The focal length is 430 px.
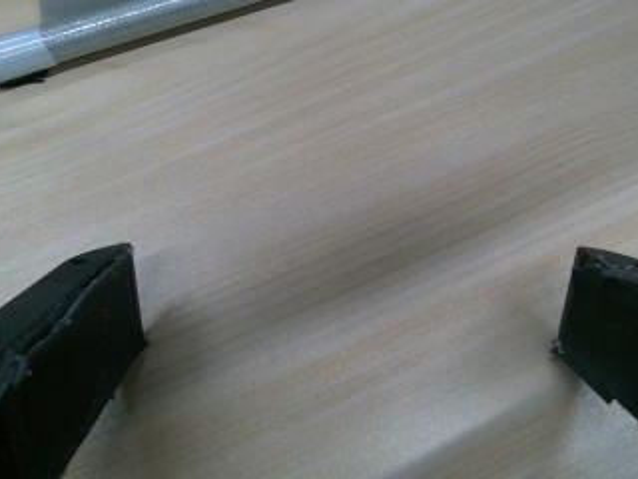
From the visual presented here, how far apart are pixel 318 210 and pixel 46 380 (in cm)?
7.4

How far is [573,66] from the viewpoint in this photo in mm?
142

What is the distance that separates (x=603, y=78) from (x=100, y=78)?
0.529 feet

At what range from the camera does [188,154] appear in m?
0.12

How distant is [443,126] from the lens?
131 mm

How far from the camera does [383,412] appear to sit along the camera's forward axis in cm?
9.6

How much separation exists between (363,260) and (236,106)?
0.06 metres

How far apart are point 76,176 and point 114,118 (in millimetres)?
22

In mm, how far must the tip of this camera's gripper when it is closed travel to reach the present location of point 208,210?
41

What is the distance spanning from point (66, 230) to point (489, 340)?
4.38 inches

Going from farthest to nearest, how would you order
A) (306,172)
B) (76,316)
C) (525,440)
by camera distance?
(306,172) → (525,440) → (76,316)

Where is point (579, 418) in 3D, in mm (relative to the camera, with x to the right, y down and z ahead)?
(58, 40, 97)

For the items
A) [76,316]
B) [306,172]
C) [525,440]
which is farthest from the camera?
[306,172]

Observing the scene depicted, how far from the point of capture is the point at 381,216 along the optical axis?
0.385 feet

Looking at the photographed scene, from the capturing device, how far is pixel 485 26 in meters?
0.15

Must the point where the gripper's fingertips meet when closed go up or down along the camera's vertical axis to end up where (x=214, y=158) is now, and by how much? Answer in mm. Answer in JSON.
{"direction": "up", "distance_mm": 31}

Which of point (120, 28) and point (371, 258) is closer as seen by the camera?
point (371, 258)

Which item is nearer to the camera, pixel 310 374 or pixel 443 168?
pixel 310 374

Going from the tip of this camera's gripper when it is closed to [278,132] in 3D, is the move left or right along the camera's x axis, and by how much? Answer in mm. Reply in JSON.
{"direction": "left", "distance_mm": 20}

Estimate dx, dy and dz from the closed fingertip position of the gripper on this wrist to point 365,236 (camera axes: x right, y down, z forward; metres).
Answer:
(0.005, -0.008, 0.001)

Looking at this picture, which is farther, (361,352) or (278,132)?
(278,132)

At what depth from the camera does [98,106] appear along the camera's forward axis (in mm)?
131

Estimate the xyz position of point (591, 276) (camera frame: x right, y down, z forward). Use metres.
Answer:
(0.048, 0.007, 0.078)

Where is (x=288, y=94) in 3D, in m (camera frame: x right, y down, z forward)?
(-0.010, -0.045, 0.134)

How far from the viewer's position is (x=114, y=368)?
0.258ft

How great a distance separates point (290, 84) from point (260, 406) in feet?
0.31

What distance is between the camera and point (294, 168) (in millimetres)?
123
